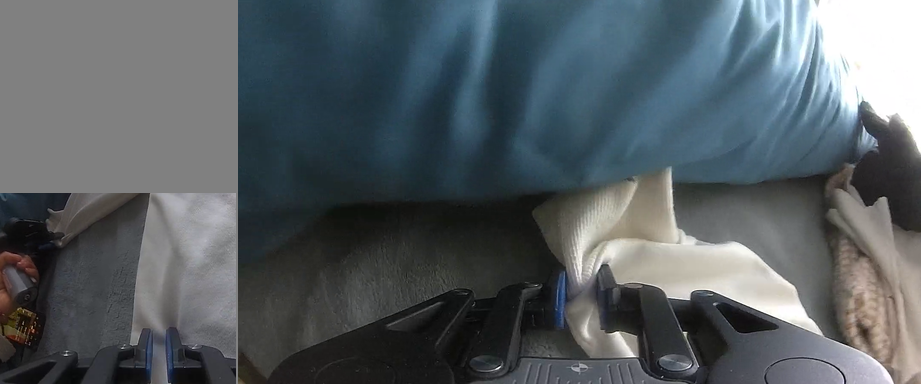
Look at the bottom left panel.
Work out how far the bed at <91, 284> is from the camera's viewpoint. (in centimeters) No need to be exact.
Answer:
29 cm
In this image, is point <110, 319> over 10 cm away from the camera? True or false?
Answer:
True
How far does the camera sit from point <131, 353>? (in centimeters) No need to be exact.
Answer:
10 cm
